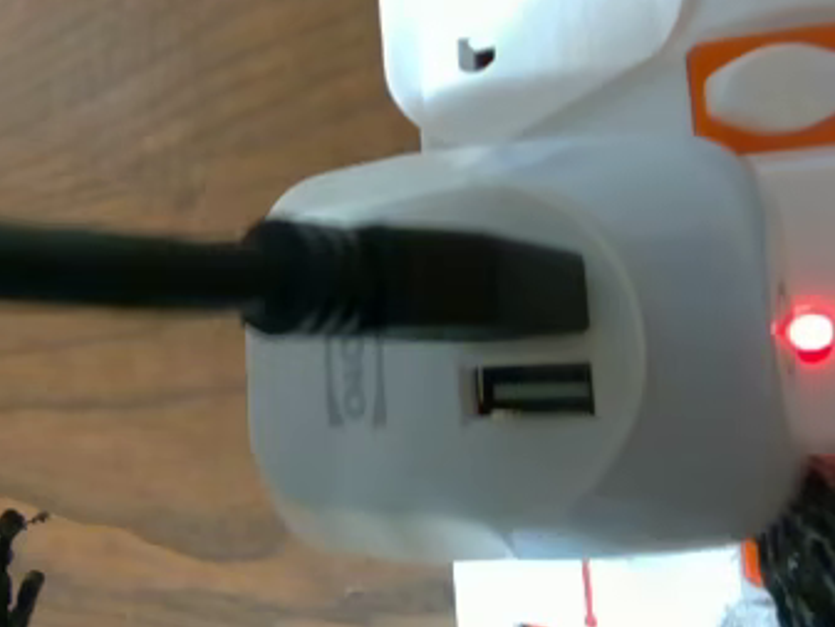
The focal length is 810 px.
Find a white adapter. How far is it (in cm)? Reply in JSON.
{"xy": [593, 442], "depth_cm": 7.9}
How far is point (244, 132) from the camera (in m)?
0.192
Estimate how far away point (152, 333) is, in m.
0.207
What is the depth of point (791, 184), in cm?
10.0
